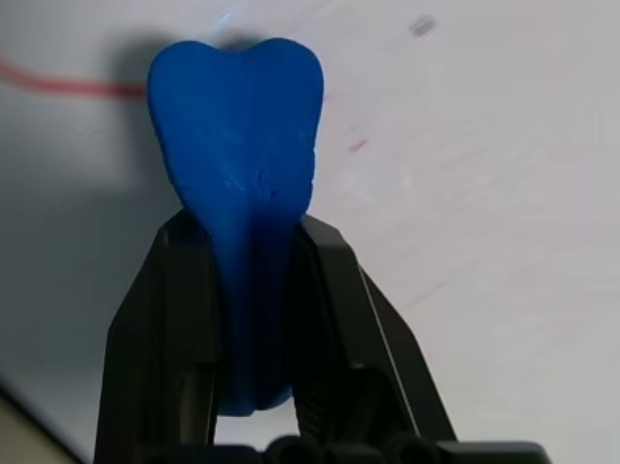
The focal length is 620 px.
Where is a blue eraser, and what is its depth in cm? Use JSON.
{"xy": [235, 112], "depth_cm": 11.4}
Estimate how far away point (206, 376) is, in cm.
8.1
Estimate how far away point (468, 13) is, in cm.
13.0
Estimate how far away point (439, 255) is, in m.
0.142
